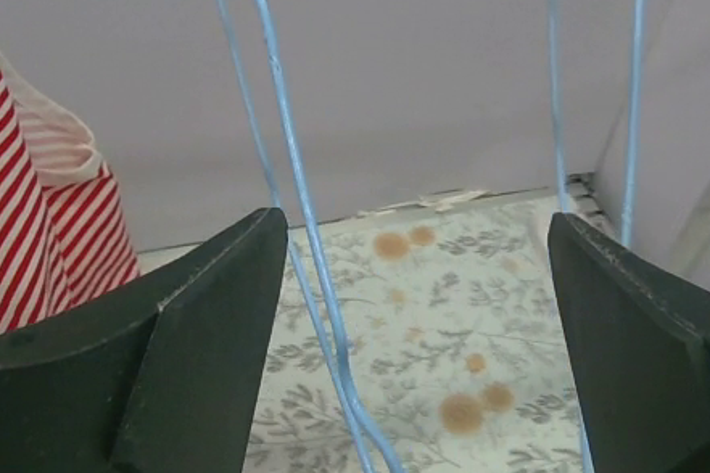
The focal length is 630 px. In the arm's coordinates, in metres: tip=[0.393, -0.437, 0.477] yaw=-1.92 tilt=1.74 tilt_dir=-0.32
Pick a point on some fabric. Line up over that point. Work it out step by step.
Fabric: at (24, 240)
Where the gripper would land: below the image
Error right in the image: about -0.180 m
Error up in the image: about 0.114 m
Image right, in the arm's axes = (cos(yaw), sin(yaw)) = (cos(-1.92), sin(-1.92)) = (-0.342, -0.940)
Image up, in the arm's axes = (-sin(yaw), cos(yaw)) = (0.940, -0.342)
Move = error right * image right + error up * image up = -0.180 * (-0.342, -0.940) + 0.114 * (0.940, -0.342) = (0.169, 0.130) m
Target = tip + move = (0.393, -0.437) + (0.169, 0.130) = (0.562, -0.307) m
Distance to move = sqrt(0.169^2 + 0.130^2) = 0.213 m
Lined up before the move (within 0.02 m)? 0.213 >= 0.02, so no
